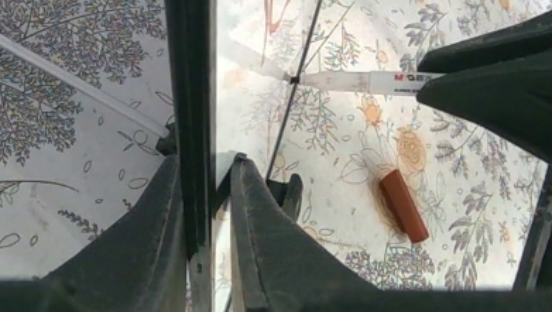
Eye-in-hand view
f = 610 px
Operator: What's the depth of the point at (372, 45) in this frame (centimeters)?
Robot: 40.0
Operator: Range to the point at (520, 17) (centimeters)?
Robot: 57.3
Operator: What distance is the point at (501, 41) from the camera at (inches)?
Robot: 9.5
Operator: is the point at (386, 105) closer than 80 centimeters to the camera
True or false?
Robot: true
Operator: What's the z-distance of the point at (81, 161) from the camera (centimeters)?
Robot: 24.1
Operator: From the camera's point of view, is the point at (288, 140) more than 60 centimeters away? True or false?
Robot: false
